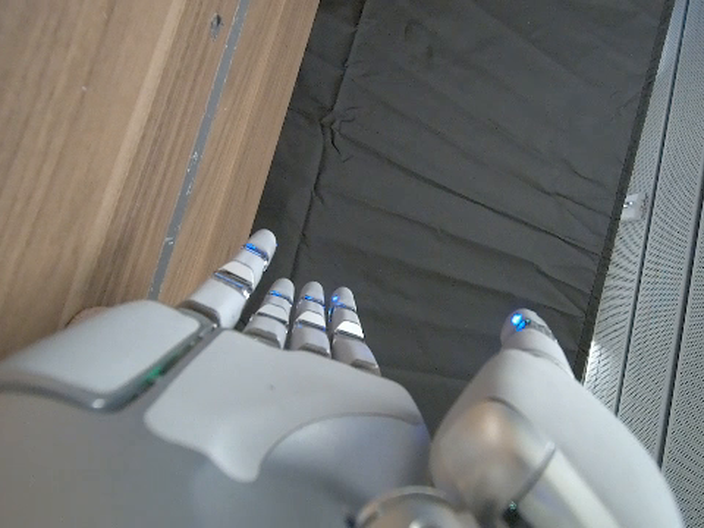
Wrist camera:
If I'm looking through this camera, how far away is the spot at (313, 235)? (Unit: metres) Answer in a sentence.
Measured from the camera, the spot at (313, 235) is 0.624 meters away.
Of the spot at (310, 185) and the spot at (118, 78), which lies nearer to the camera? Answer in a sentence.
Of the spot at (310, 185) and the spot at (118, 78), the shallower in depth is the spot at (118, 78).
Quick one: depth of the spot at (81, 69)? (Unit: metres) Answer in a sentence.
The picture puts the spot at (81, 69) at a depth of 0.140 meters.
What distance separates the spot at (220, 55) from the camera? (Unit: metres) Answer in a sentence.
The spot at (220, 55) is at a depth of 0.256 meters.
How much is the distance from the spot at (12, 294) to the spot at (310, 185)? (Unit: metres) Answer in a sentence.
The estimated distance from the spot at (310, 185) to the spot at (12, 294) is 0.510 meters.
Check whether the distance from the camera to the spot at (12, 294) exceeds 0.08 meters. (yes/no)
Yes
